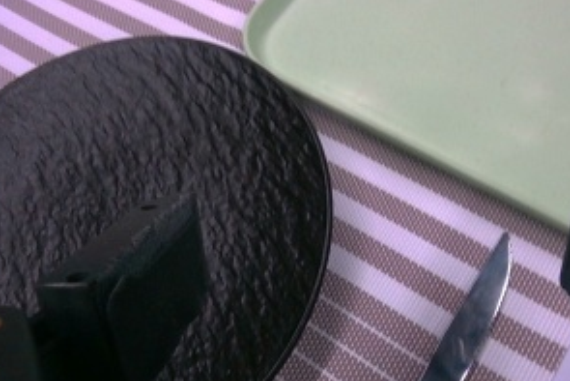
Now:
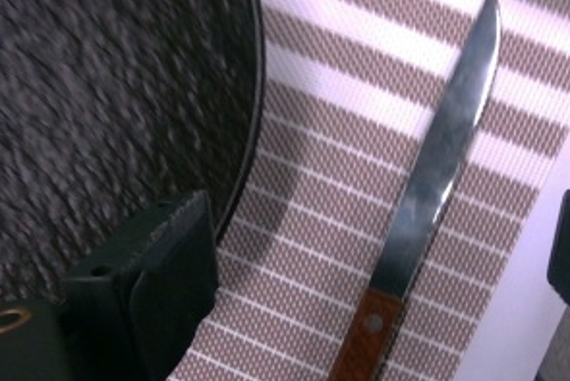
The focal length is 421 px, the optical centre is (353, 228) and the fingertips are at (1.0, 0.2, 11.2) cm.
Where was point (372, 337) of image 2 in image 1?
out of view
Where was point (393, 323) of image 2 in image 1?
out of view
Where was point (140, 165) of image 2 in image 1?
[212, 317]
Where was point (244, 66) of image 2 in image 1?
[311, 260]
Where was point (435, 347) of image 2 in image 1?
out of view
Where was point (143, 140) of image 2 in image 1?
[221, 298]
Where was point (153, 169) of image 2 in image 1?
[222, 322]
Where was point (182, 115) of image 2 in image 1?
[256, 285]
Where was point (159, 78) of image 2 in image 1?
[246, 255]
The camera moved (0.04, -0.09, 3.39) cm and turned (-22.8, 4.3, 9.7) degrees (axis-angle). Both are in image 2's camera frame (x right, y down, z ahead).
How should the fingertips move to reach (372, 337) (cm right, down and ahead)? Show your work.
In image 1: out of view, so can't triangulate
Depth by eye ≈ 14.1 cm
Right of the camera = (x − centre x) × depth / focal length = (372 − 353) × 14.1 / 421 = 0.6 cm
Down from the camera = (y − centre y) × depth / focal length = (337 − 228) × 14.1 / 421 = 3.7 cm
From the fingertips = (right, down, depth) − fingertips = (0.6, 3.7, 14.1) − (1.0, 0.2, 11.2) = (-0.4, 3.5, 2.9) cm
Between the fingers? no
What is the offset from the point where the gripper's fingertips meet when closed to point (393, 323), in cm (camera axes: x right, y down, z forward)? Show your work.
In image 1: out of view, so can't triangulate
Depth by eye ≈ 14.1 cm
Right of the camera = (x − centre x) × depth / focal length = (393 − 353) × 14.1 / 421 = 1.3 cm
Down from the camera = (y − centre y) × depth / focal length = (323 − 228) × 14.1 / 421 = 3.2 cm
From the fingertips = (right, down, depth) − fingertips = (1.3, 3.2, 14.1) − (1.0, 0.2, 11.2) = (0.3, 3.0, 2.9) cm
Between the fingers? no
